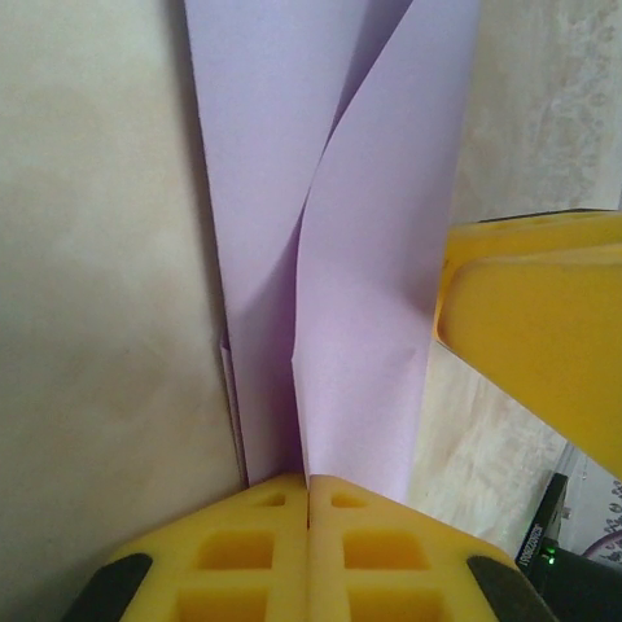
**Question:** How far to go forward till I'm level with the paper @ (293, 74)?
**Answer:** 1.3cm in the pointing direction.

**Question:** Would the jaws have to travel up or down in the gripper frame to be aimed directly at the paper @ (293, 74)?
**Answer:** Move the gripper up.

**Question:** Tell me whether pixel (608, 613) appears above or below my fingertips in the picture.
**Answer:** In the picture, pixel (608, 613) is below the fingertips.

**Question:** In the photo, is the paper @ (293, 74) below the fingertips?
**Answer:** No.

